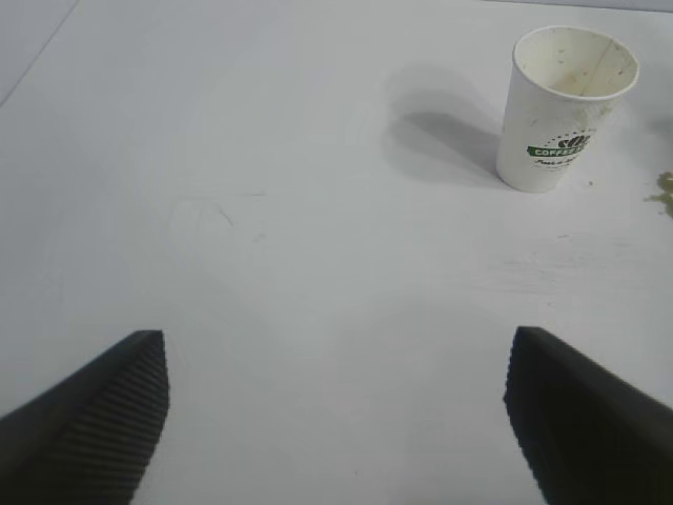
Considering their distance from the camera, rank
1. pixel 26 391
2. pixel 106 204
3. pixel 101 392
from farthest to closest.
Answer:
pixel 106 204, pixel 26 391, pixel 101 392

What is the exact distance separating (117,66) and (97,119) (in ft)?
0.258

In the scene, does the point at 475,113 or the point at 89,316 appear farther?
the point at 475,113

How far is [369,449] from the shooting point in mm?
351

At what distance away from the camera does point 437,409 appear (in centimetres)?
36.6

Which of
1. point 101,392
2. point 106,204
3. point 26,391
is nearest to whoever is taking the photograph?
point 101,392

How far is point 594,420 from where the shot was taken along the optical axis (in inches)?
3.50

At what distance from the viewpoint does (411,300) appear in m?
0.414

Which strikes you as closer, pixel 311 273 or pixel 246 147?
pixel 311 273

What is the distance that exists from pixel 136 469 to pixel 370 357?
0.290 m

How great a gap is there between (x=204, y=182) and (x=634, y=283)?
36.3cm

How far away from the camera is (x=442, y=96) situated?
0.550 metres

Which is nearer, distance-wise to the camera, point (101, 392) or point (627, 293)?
point (101, 392)

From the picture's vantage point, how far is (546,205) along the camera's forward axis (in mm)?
468

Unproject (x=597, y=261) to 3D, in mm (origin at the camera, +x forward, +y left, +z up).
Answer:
(436, -204, -18)

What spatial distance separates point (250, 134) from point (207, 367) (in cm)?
23.2

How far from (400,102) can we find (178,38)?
0.847ft

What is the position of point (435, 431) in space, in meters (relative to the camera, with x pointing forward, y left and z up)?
(0.358, -0.061, -0.127)

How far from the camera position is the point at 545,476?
10.7cm

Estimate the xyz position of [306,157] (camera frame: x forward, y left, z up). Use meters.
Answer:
(0.499, 0.033, 0.075)

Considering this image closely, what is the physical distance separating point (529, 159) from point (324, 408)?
0.255 m

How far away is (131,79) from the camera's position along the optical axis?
1.832ft

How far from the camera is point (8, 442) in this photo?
0.247 ft
